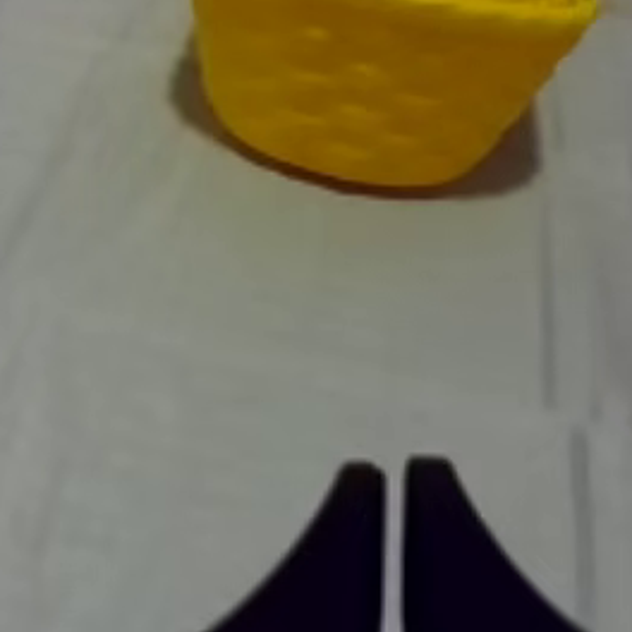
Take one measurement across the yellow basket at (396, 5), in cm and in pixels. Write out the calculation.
True size: about 16.0 cm
Opposite edges: (197, 26), (587, 26)
Size in the image = 587 - 197 = 390 px
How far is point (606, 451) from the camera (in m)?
0.345
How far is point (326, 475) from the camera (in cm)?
30.5
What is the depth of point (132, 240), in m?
0.350
